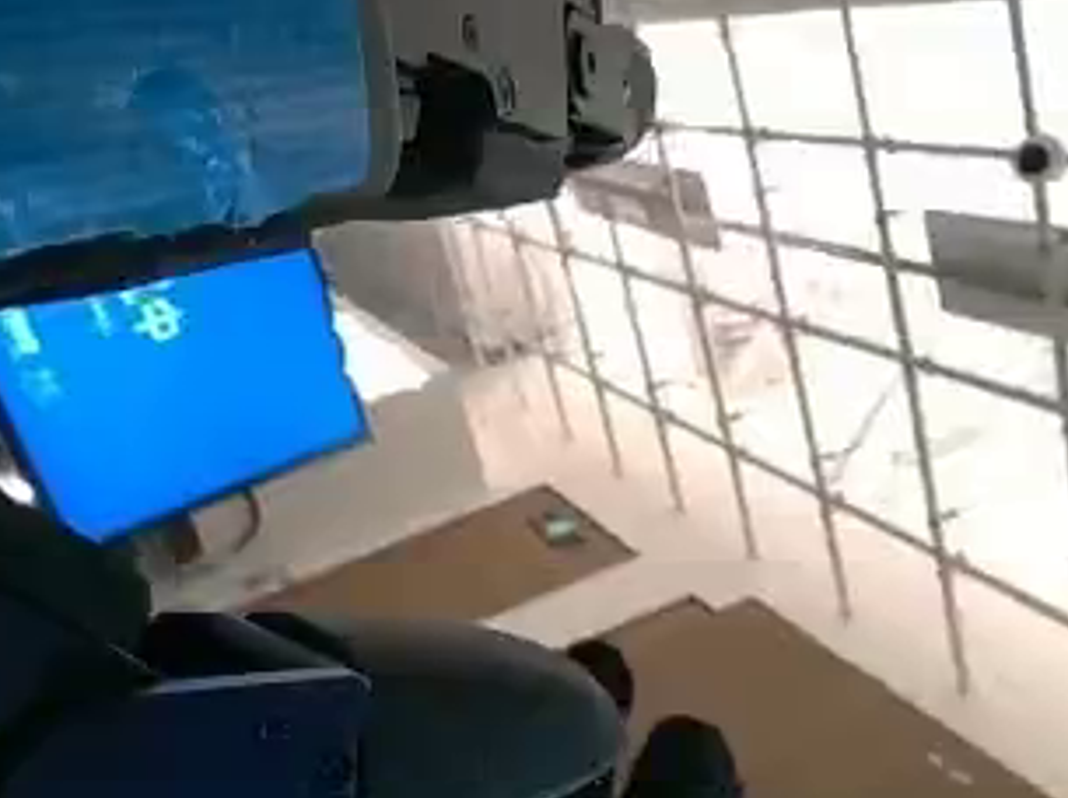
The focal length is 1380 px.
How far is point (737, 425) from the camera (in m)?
4.396
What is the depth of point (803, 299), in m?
3.937
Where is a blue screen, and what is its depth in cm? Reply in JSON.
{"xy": [159, 386], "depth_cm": 133.7}
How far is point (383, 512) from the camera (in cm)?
484.7
